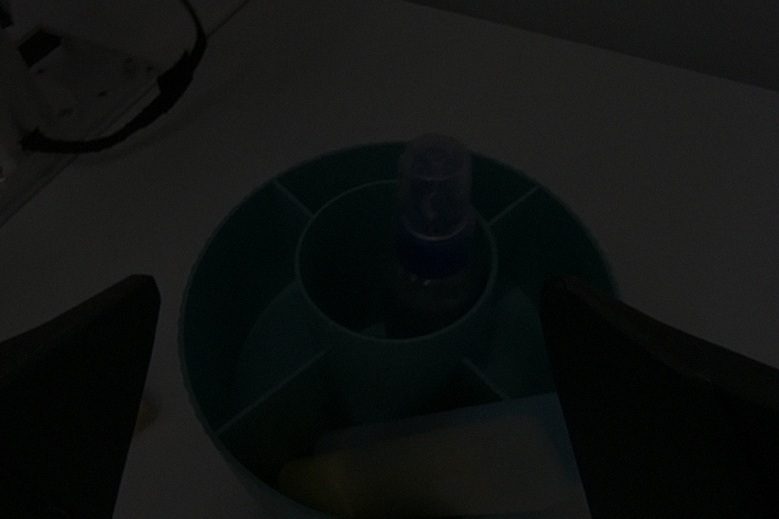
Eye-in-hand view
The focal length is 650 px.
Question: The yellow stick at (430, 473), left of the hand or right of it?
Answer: right

